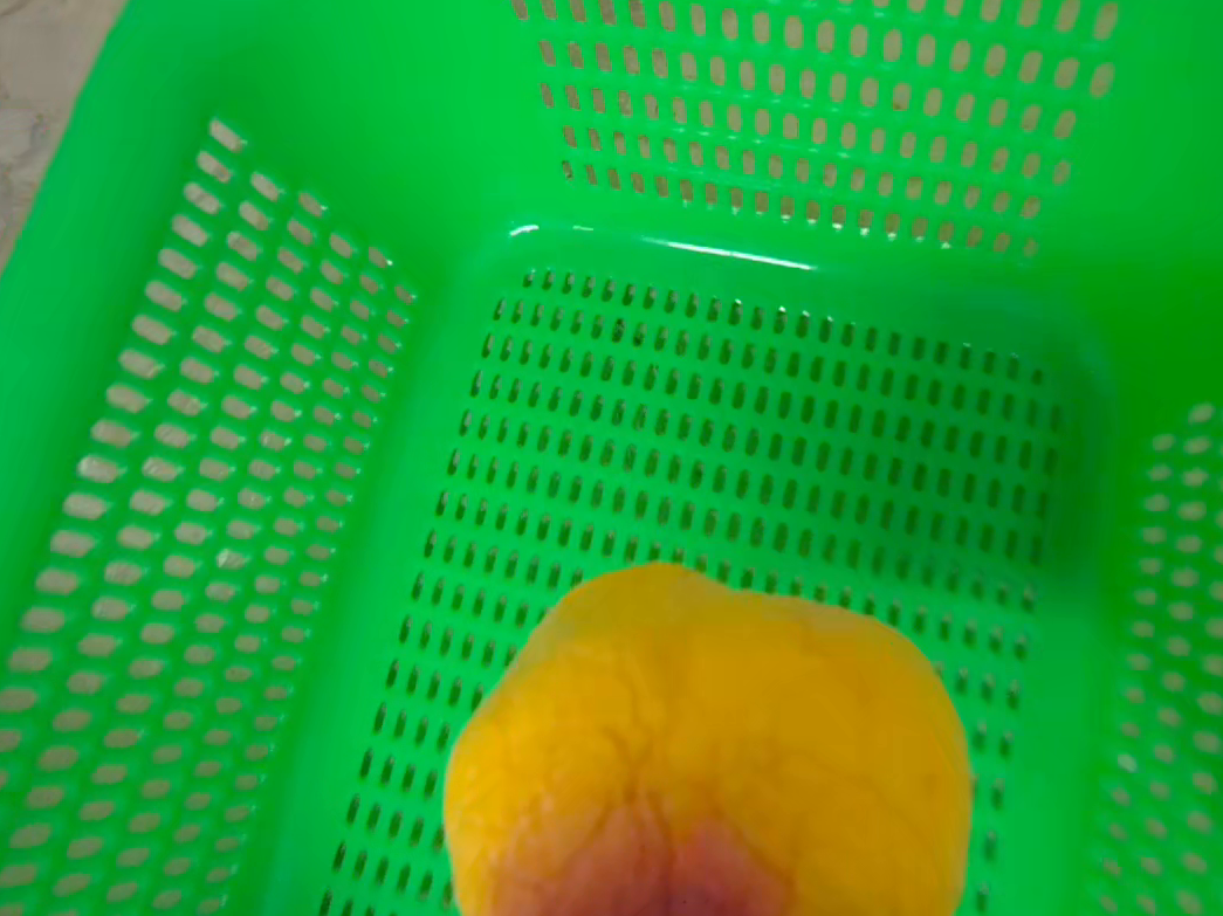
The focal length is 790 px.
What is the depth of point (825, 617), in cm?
9.3
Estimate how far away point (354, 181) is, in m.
0.195
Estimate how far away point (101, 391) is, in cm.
15.4
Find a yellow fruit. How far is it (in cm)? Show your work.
Location: (709, 768)
Endpoints: (454, 884), (961, 884)
Span in pixels = 961 − 454 = 507 px
Physical span ≈ 5.1 cm
Distance from the camera = focal length × physical span ÷ span in pixels = 790 × 5.1 ÷ 507 = 7.9 cm
